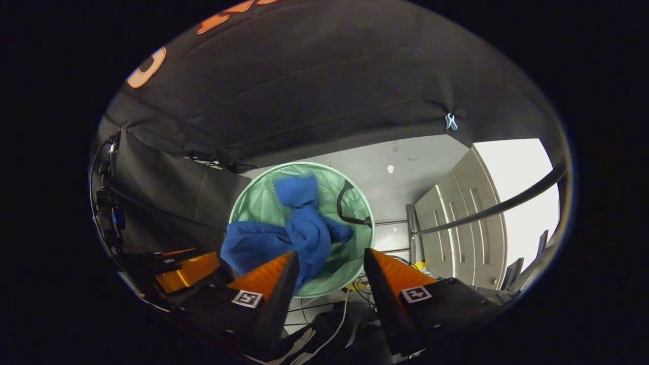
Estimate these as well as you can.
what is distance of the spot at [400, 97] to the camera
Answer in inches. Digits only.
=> 26.3
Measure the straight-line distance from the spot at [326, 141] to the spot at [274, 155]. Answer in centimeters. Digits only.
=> 38.4
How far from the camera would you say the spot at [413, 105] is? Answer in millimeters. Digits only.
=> 722
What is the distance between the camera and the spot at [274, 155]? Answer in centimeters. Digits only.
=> 108.6
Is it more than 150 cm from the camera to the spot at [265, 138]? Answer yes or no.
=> No.
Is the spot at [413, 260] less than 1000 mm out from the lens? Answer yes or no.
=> Yes.
